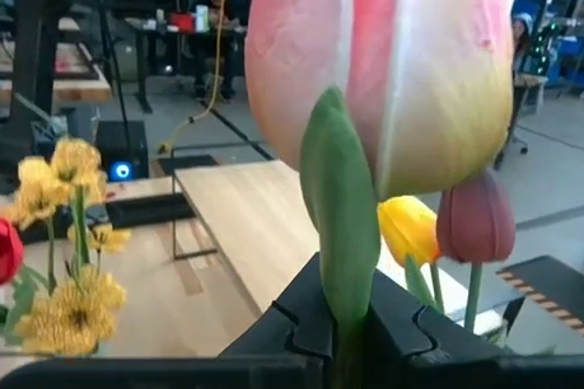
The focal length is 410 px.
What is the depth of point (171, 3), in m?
4.185
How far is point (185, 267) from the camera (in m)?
0.625
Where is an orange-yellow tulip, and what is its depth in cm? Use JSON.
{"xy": [406, 219], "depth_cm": 22.0}
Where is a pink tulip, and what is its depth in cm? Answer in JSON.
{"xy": [406, 43], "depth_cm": 7.5}
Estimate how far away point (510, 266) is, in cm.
223.4
